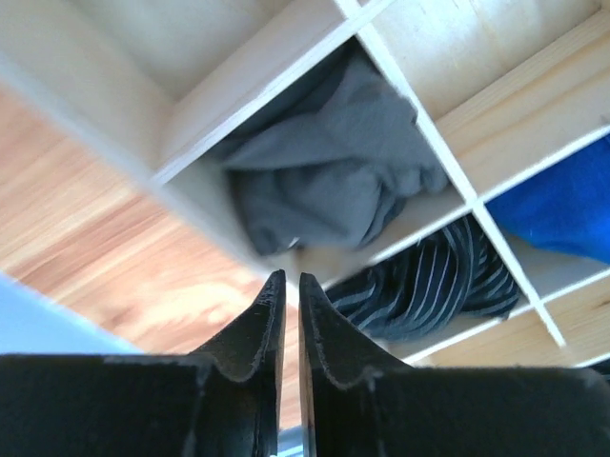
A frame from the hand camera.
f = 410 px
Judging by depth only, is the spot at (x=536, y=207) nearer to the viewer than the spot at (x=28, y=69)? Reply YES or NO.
NO
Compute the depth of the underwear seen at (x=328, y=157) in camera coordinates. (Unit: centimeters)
It's roughly 12.1 cm from the lens.
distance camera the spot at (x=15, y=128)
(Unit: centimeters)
Somewhere near 16.5 cm.
